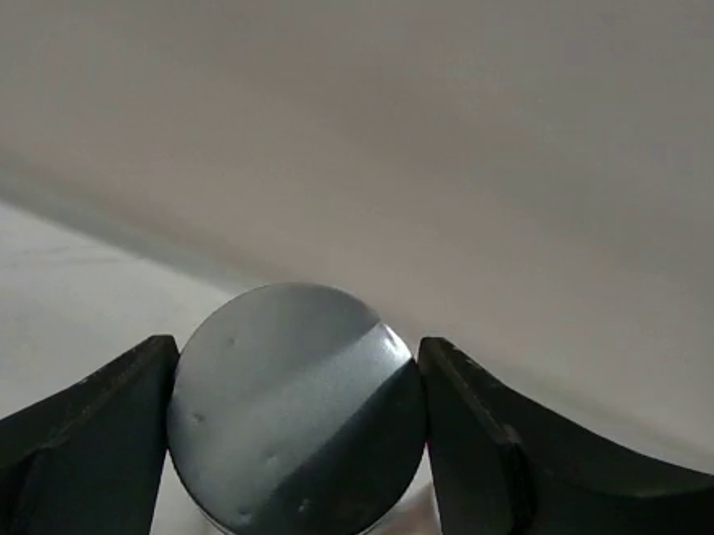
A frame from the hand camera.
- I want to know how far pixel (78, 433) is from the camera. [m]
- I'd estimate 0.089 meters.
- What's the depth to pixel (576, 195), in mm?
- Depth: 579 millimeters.
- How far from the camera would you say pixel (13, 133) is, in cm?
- Estimated at 59.9 centimeters.
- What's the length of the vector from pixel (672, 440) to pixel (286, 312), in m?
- 0.828 meters or so.
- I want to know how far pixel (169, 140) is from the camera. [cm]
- Maybe 58.5 centimeters.
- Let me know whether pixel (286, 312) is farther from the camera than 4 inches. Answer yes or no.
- yes
